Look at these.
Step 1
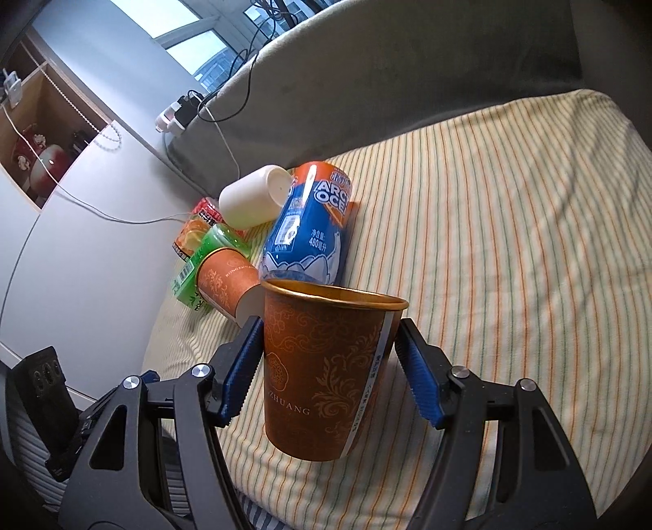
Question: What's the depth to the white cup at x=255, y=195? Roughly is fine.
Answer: about 0.30 m

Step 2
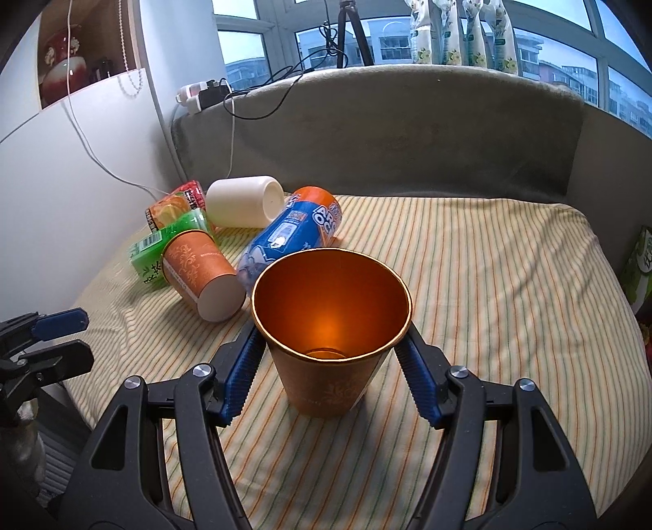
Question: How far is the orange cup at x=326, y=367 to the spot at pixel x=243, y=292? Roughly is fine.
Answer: about 0.16 m

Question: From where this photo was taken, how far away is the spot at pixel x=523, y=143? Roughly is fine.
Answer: about 0.27 m

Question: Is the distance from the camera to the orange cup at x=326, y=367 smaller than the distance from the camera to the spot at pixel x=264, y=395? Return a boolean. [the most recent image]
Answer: true

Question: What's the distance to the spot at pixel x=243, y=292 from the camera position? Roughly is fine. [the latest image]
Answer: about 0.22 m

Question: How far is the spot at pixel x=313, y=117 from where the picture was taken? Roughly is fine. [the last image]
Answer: about 0.37 m

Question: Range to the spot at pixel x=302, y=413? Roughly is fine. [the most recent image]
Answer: about 0.14 m

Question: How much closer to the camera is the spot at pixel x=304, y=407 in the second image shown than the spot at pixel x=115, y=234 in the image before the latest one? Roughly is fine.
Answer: 0.30 m

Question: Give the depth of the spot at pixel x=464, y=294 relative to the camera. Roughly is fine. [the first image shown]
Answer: about 0.15 m

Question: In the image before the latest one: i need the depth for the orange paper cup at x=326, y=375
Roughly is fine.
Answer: about 0.09 m

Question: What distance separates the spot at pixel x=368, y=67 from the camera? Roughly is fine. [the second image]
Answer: about 0.30 m

